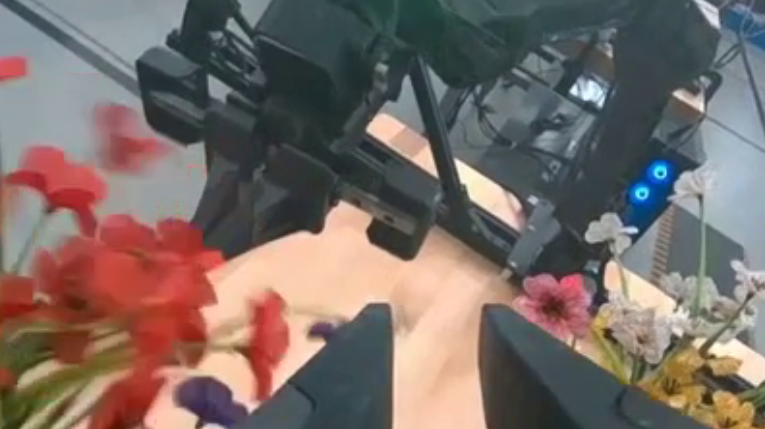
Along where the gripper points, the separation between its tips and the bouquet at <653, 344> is 8.1 inches.
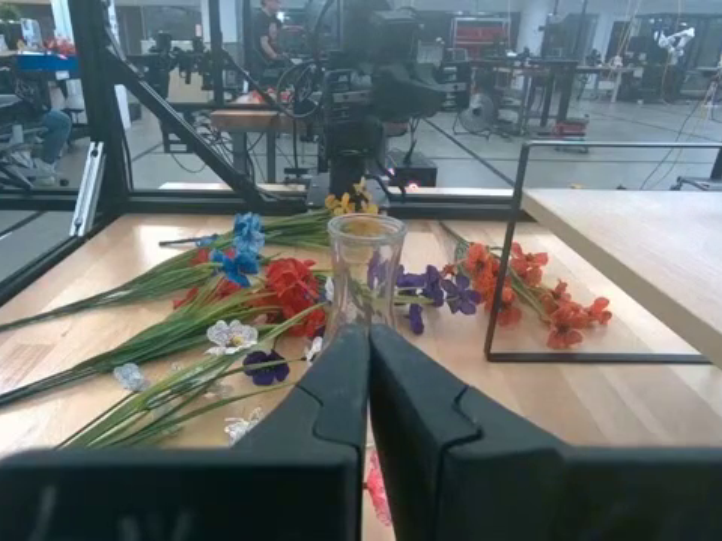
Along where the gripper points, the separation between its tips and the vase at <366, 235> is 7.0 inches.
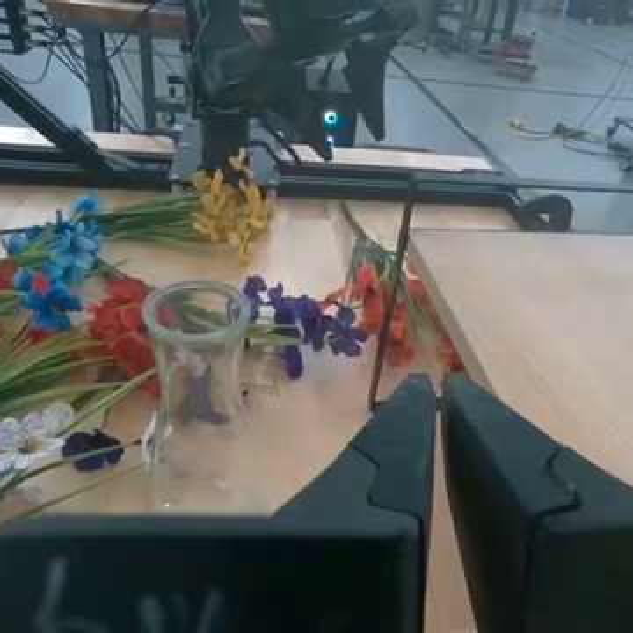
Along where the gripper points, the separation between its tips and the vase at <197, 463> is 8.0 inches.
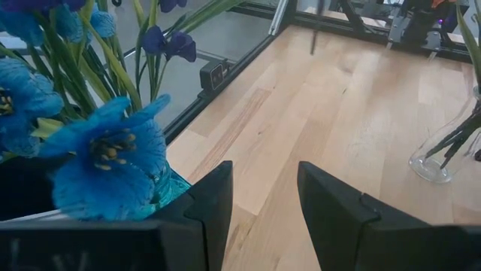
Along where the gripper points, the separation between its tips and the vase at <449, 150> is 8.9 inches.
